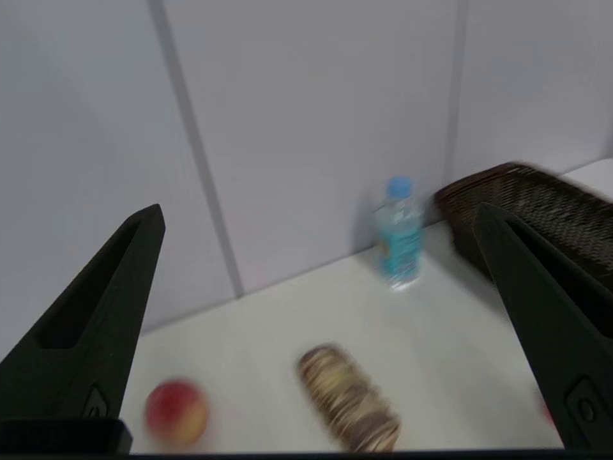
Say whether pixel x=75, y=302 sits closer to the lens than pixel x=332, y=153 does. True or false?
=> true
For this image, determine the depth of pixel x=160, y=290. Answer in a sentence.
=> From where the picture was taken, pixel x=160, y=290 is about 608 millimeters away.
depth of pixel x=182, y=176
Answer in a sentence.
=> The photo places pixel x=182, y=176 at a depth of 529 millimeters.
